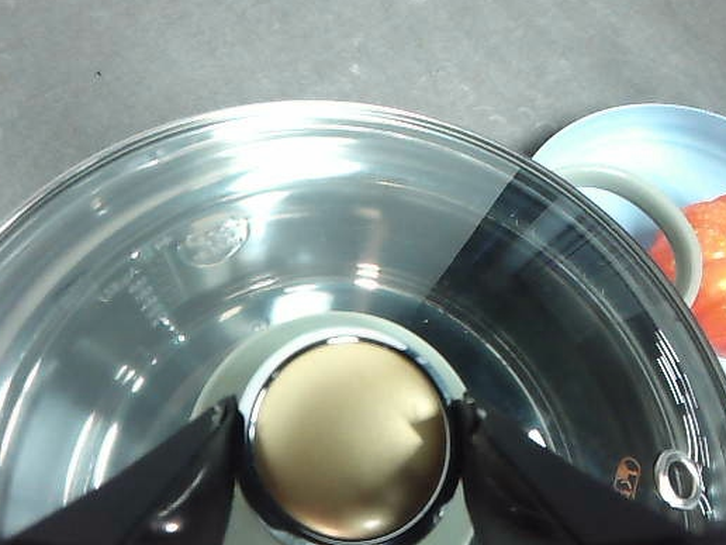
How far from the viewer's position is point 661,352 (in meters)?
0.194

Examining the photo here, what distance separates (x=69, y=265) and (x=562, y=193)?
14.9cm

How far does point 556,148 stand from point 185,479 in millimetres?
333

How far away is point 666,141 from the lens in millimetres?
401

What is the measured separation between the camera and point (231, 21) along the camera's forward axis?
41.9cm

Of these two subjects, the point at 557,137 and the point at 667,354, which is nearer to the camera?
the point at 667,354

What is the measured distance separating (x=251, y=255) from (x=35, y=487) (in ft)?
0.299

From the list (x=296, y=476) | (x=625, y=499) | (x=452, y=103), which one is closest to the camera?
(x=625, y=499)

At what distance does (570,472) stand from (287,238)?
126mm

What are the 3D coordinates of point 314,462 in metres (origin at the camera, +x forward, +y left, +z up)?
(0.116, 0.009, -0.035)

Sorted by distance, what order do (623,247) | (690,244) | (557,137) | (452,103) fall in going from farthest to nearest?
(452,103), (557,137), (690,244), (623,247)

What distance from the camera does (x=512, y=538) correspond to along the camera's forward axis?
104 millimetres

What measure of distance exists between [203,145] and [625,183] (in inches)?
6.43

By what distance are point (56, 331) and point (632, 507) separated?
15.6 centimetres

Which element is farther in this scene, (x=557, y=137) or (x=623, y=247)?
(x=557, y=137)

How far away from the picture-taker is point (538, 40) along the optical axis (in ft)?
1.423

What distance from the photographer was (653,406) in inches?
7.55

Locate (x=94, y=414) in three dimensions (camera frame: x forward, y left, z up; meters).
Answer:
(0.190, 0.080, -0.043)

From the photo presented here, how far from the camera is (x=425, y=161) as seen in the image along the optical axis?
0.660 feet

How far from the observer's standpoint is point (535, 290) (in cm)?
20.7

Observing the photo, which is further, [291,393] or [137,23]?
[137,23]

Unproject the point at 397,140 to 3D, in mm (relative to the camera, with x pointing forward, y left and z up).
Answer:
(199, -11, 41)

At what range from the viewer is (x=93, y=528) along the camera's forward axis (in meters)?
0.080
